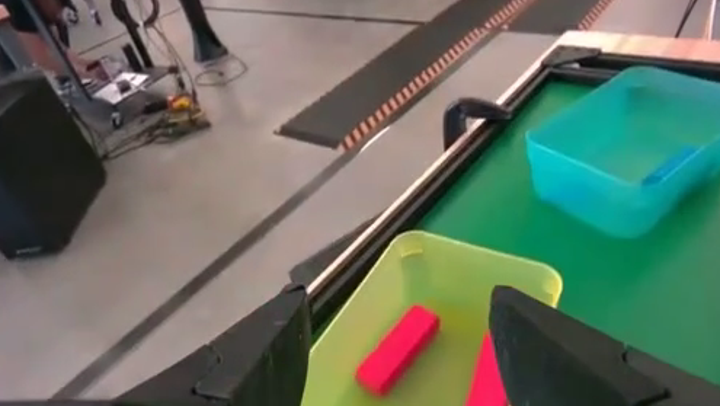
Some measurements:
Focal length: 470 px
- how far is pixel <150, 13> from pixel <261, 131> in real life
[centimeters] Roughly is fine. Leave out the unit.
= 157
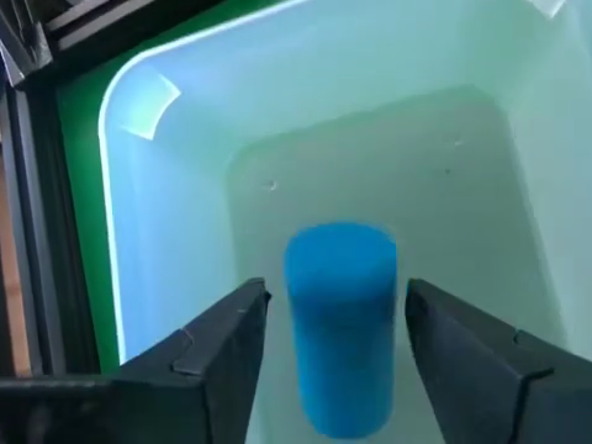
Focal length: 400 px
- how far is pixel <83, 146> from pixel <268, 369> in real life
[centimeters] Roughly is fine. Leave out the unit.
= 14
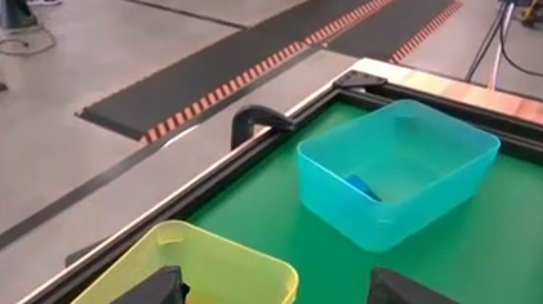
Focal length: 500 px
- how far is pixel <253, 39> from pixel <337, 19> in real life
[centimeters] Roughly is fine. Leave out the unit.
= 67
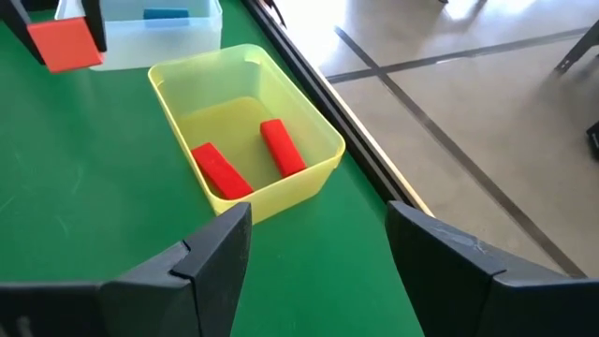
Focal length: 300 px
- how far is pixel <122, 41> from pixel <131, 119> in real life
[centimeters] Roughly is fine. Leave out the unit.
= 10
